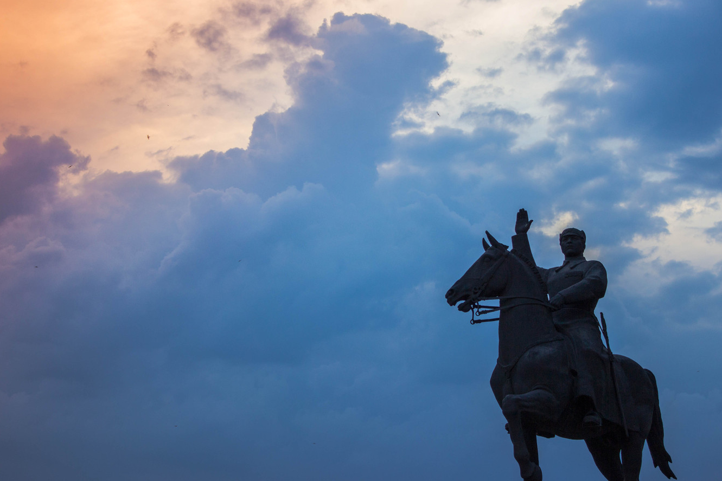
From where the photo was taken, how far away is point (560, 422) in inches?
540

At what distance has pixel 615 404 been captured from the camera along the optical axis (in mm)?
14188

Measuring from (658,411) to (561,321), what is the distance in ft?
9.07

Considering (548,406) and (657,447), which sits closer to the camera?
(548,406)

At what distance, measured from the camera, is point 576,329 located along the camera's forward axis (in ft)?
47.9

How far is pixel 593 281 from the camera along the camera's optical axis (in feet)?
48.2

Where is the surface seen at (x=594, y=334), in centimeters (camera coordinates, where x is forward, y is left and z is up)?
(1458, -436, -177)

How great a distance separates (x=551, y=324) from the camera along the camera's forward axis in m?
14.2

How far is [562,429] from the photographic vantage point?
45.8ft

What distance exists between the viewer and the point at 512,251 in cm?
1500

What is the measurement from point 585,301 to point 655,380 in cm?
224

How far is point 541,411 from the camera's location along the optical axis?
1310 centimetres

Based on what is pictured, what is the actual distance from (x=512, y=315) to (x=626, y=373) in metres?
2.55

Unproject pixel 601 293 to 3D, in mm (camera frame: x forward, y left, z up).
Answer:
(14835, -4584, -1002)

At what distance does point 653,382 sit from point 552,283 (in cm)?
272

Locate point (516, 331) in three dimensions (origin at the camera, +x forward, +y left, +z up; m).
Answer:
(14.10, -2.81, -1.63)

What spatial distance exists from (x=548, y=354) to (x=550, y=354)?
0.13 ft

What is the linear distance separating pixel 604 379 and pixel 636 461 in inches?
70.0

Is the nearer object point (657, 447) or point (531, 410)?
point (531, 410)

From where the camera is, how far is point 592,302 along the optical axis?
15.0m
